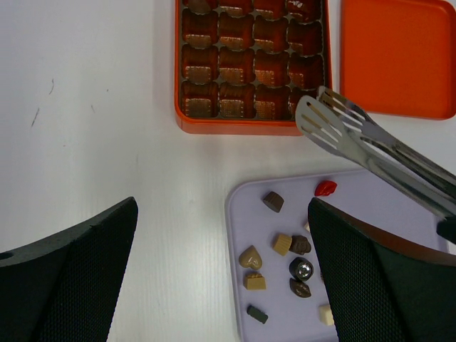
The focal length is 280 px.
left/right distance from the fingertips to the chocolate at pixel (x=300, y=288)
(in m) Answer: Probably 0.094 metres to the right.
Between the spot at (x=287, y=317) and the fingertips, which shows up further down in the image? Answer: The spot at (x=287, y=317) is further down in the image.
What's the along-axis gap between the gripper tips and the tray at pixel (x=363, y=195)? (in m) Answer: About 0.139 metres, forward only.
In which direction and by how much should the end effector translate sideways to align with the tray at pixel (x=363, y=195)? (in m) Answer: 0.192 metres to the right, more or less.
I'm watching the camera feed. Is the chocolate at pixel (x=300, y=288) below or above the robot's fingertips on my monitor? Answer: The chocolate at pixel (x=300, y=288) appears below the robot's fingertips in the photo.
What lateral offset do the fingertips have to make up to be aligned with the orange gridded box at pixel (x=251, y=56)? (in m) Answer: About 0.034 metres to the right, I think.
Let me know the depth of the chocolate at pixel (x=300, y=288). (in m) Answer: 0.350 metres, roughly.
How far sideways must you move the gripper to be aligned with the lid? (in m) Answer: About 0.260 metres to the right.
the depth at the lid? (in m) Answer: Roughly 0.415 metres.
